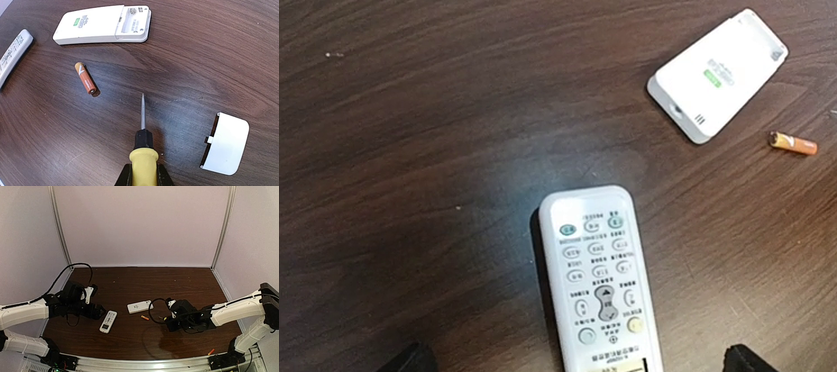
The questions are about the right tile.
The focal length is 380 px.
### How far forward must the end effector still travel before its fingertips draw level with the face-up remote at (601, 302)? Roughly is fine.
approx. 7 centimeters

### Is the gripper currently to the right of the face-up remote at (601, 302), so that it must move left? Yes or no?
no

